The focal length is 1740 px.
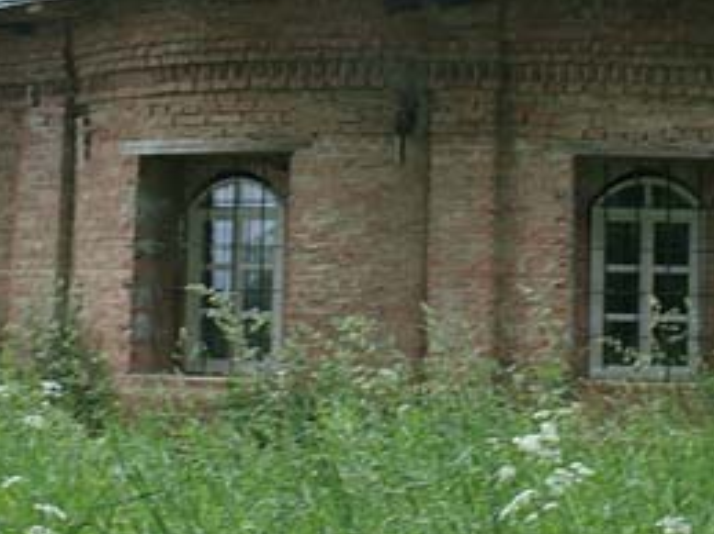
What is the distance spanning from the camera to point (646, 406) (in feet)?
30.7

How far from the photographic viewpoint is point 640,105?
981 cm

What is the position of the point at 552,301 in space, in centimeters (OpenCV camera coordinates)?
(110, 19, 974)

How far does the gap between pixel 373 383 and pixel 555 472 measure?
271cm

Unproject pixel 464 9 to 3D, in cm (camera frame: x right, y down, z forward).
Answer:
(61, -146, 975)

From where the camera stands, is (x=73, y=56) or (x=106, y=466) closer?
(x=106, y=466)

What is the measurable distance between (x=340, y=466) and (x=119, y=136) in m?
5.47

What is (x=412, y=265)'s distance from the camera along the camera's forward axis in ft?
32.1

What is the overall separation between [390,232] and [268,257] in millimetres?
938

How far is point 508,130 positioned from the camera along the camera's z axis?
9.79 m

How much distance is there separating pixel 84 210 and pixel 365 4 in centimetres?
222

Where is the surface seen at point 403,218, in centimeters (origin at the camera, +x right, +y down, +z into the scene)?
(26, -27, 977)

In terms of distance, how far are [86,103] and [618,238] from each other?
3328mm

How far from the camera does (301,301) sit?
979 cm

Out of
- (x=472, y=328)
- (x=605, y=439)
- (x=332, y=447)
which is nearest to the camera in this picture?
(x=332, y=447)

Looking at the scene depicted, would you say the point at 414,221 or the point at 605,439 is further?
the point at 414,221

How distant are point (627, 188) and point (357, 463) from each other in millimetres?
5427

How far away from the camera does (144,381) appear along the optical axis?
1011cm

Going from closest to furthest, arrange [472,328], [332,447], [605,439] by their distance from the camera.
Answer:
[332,447]
[605,439]
[472,328]

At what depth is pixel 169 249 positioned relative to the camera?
10462 millimetres

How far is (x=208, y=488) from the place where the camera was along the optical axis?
547 centimetres

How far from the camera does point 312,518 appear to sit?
4499 millimetres

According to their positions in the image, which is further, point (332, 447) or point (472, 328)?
point (472, 328)
